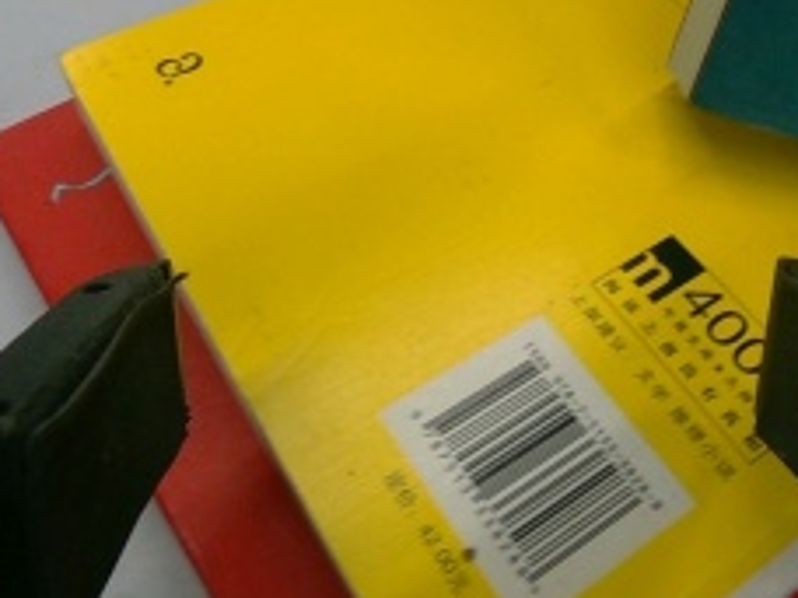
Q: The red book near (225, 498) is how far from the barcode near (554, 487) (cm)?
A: Around 5.2 cm, point to point.
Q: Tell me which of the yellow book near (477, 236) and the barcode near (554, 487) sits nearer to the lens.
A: The barcode, I think.
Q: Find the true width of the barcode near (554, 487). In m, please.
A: 0.029 m wide.
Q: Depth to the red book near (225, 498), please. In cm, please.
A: 12.0 cm.
